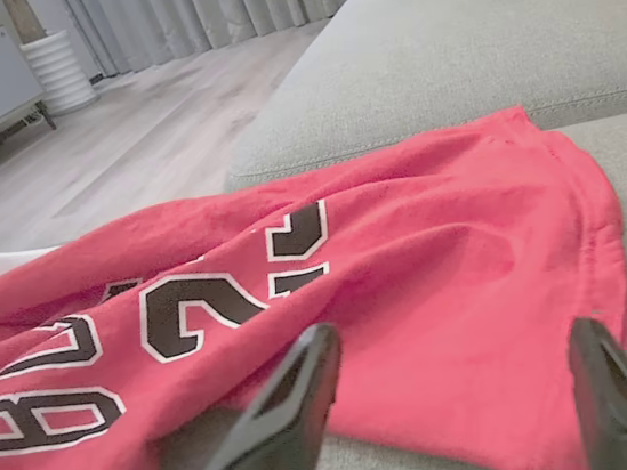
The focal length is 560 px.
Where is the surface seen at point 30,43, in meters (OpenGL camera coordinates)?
(-1.320, 0.902, -3.155)

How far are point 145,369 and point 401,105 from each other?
40.3 centimetres

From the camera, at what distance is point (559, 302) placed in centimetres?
17.9

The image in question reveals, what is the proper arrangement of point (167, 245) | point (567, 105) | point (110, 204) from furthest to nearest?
point (110, 204), point (567, 105), point (167, 245)

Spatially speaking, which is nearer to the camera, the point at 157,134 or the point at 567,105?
the point at 567,105

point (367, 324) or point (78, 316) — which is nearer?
point (367, 324)

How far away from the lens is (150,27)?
12.671 feet

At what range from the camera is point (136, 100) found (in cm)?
310.3

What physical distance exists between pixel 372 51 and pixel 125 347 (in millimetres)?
563

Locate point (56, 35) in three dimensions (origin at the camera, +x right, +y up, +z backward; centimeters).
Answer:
(-123.3, 97.1, -323.6)

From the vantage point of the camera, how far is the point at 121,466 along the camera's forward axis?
0.188 meters

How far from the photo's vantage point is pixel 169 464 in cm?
20.0

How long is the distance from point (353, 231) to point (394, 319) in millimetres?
73

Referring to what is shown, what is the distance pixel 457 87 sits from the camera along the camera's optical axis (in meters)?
0.558

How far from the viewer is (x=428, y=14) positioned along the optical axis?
813mm

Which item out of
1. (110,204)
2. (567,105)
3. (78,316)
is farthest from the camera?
(110,204)

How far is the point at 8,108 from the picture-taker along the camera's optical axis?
9.326ft

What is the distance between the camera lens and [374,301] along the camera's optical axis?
0.743 ft

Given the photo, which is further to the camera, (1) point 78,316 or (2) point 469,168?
(2) point 469,168

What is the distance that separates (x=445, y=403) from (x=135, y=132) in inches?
97.45

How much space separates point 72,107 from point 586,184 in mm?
3440

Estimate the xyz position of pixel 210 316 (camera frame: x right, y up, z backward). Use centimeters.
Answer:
(-4.4, -3.7, -26.4)

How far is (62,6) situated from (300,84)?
365.2cm
